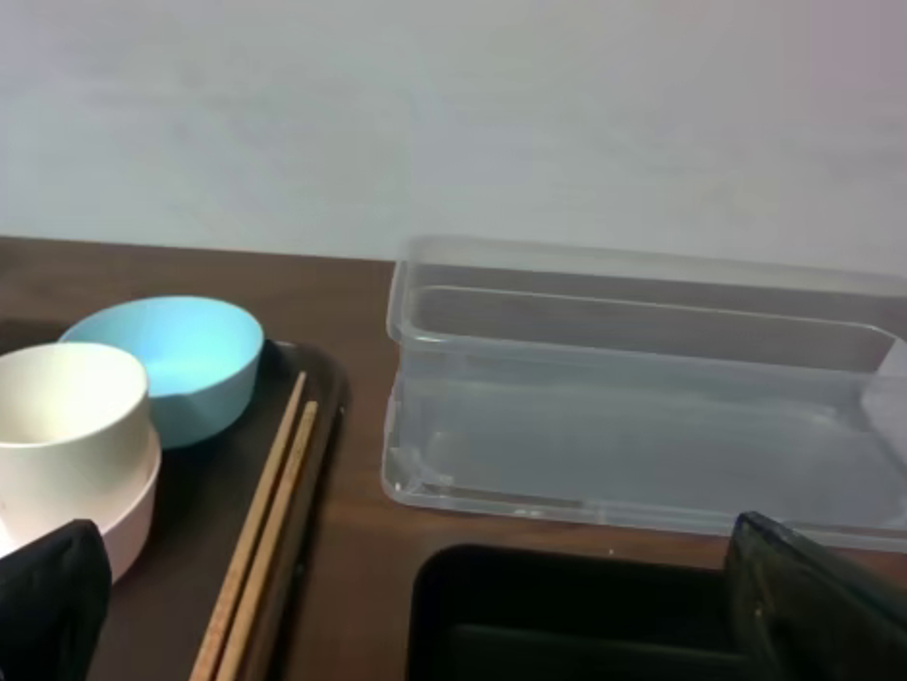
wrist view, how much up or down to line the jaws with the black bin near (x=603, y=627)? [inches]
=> down: 5.9 inches
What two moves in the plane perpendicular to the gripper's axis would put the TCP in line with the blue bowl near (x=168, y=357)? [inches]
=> left: 6.3 inches, down: 4.4 inches
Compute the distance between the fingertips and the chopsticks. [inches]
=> 8.9 inches
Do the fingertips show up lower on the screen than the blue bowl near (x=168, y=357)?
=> yes
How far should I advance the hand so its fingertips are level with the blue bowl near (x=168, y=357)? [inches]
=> 12.1 inches
